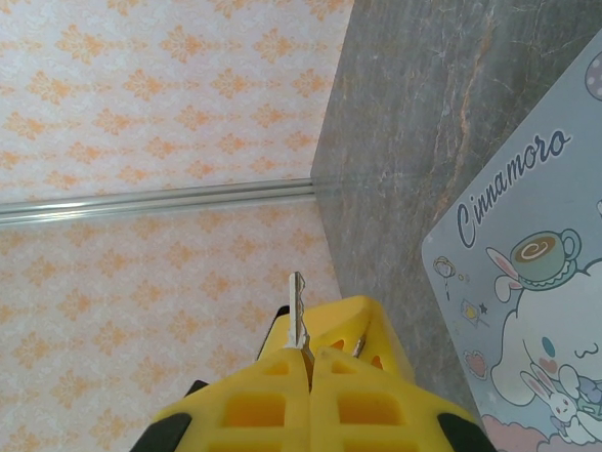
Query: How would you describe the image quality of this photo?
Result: Slightly soft and hazy, but clear enough
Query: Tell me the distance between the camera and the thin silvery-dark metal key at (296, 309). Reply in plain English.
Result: About 0.110 meters.
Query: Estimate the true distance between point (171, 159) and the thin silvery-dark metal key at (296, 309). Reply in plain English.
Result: I get 0.692 meters.
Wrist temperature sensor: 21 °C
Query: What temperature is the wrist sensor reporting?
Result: 21 °C
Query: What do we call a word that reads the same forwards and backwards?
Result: A palindrome
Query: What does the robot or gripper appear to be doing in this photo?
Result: It seems to be holding up a thin metal object that looks like a key.
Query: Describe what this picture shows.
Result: A yellow gripper holds a key-like piece of metal near a grey marbled surface, with a pastel cartoon-printed item on the right and orange floral wallpaper on the left.
